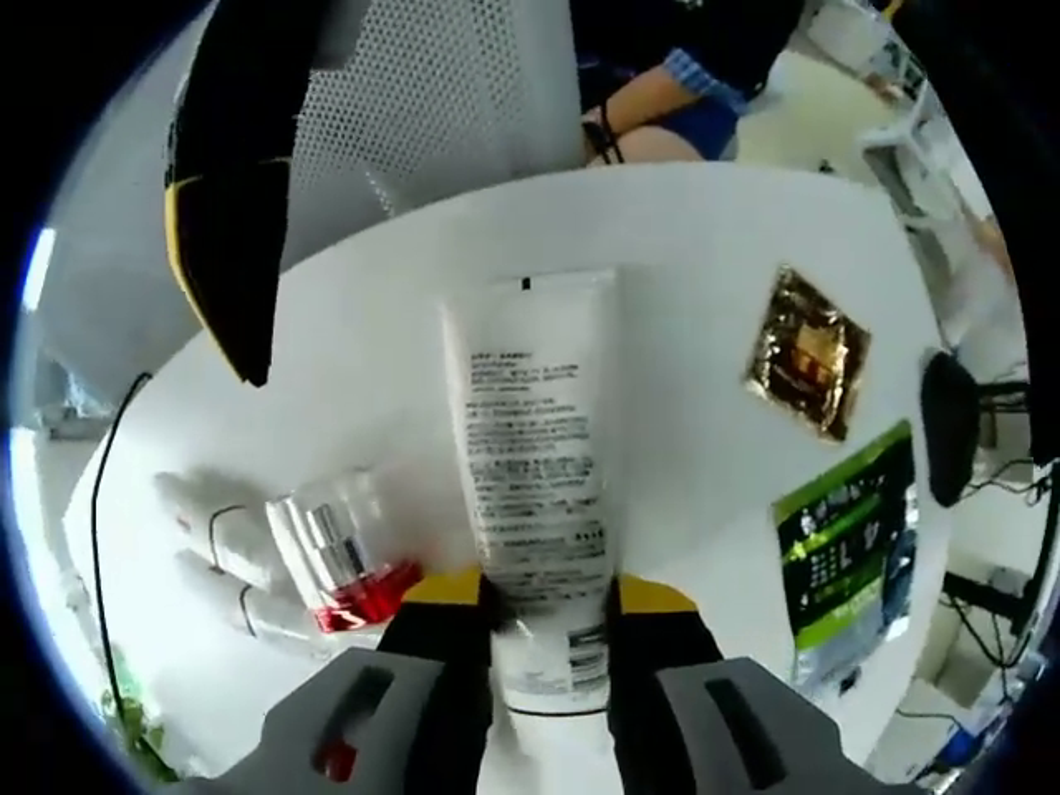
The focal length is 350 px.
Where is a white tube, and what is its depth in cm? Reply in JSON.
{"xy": [527, 340], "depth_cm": 10.9}
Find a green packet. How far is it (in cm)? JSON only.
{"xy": [845, 525], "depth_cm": 11.7}
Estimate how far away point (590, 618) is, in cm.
9.4
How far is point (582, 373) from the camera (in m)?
0.106
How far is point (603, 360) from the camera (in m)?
0.109
